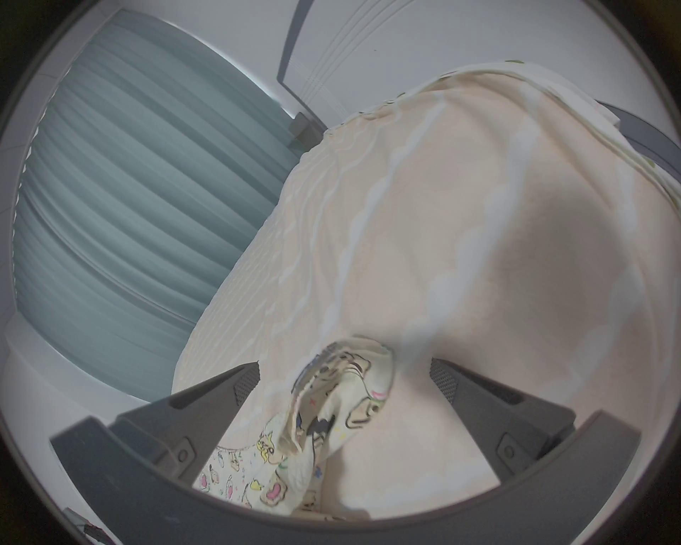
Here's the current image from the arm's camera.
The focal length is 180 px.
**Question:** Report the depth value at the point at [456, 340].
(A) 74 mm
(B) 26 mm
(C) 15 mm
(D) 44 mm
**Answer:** A

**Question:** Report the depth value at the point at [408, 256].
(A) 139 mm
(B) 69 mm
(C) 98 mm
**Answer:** C

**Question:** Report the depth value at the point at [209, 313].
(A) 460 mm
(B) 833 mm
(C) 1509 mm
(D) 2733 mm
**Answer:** B

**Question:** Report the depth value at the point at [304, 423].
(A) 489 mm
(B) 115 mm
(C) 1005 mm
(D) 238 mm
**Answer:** B

